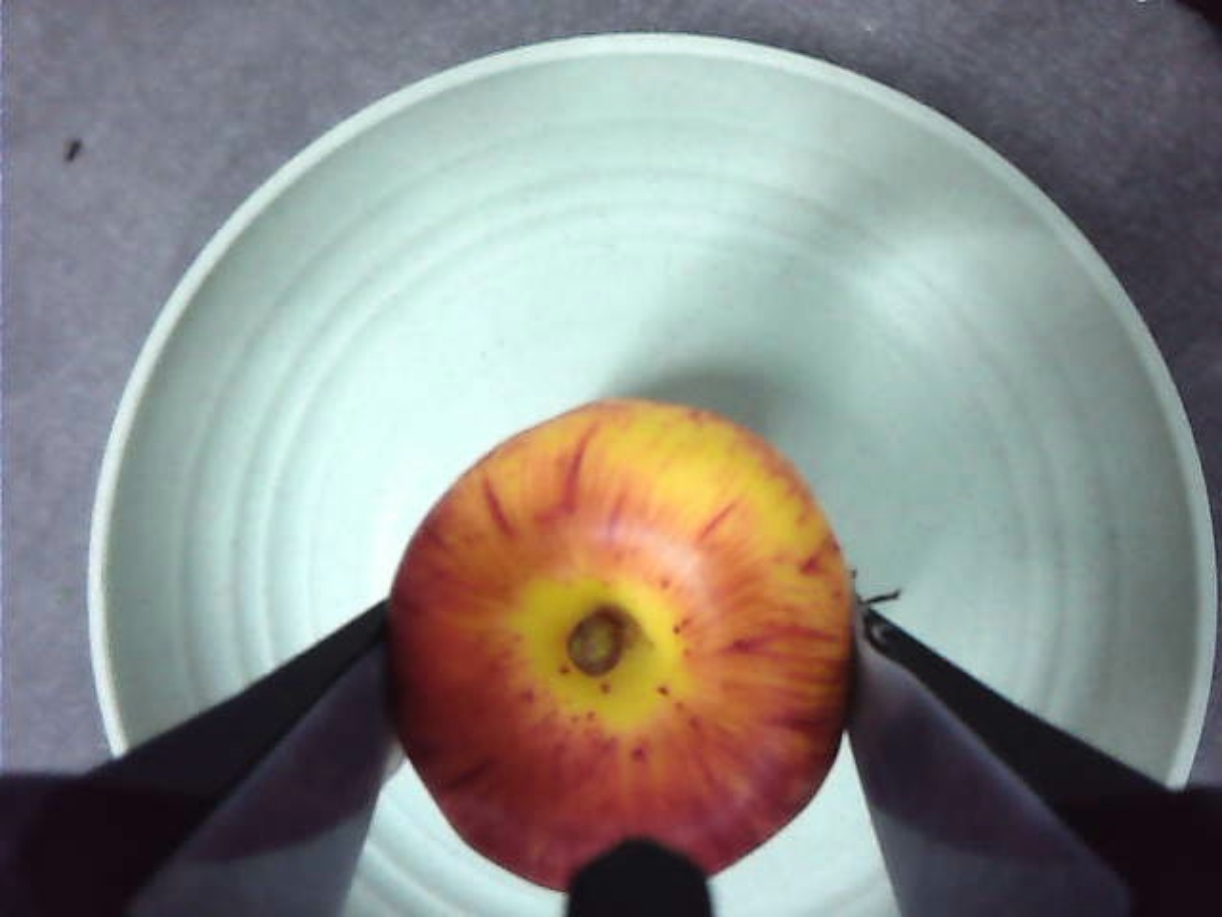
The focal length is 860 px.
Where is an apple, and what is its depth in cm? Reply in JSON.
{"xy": [621, 600], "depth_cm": 10.7}
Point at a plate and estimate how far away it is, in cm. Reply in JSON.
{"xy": [718, 224], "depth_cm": 16.8}
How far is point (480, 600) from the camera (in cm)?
10.7
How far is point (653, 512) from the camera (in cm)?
10.6
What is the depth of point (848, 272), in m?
0.167
